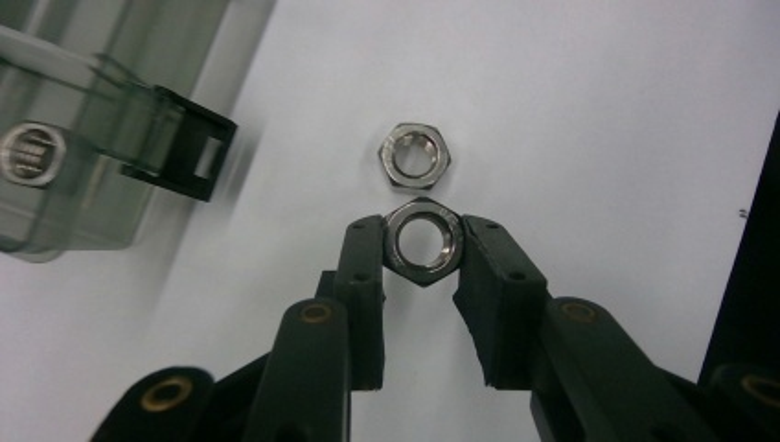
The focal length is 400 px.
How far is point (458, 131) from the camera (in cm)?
13.8
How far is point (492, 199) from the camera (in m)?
0.137
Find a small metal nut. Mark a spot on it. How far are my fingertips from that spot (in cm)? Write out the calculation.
Where the fingertips would meet: at (423, 247), depth ≈ 11.4 cm
Small metal nut: at (411, 135), depth ≈ 12.7 cm
Ahead = object depth - fingertip depth = 12.7 - 11.4 = 1.3 cm
Right of the fingertips ≈ -0.3 cm
Down from the fingertips ≈ -3.5 cm
Straight-line distance = sqrt(ahead^2 + right^2 + down^2) = sqrt(1.3^2 + (-0.3)^2 + (-3.5)^2) = 3.7 cm
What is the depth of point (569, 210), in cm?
13.7
